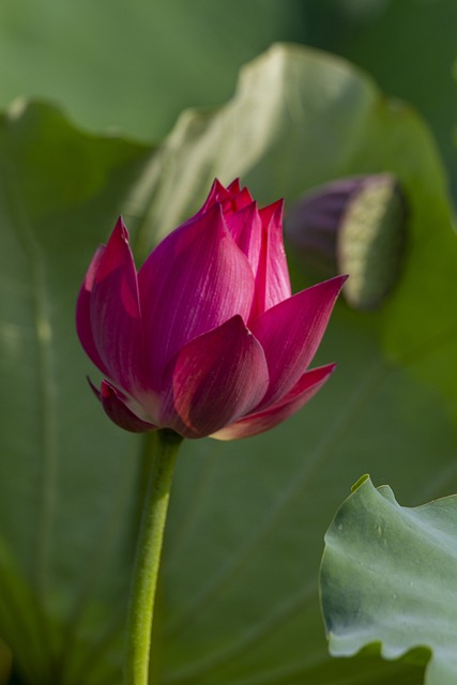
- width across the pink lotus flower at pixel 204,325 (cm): 13
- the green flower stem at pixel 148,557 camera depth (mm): 754
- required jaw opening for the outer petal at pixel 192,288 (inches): 2
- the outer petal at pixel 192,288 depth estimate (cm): 75
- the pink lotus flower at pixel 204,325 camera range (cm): 75
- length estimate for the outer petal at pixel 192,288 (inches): 4
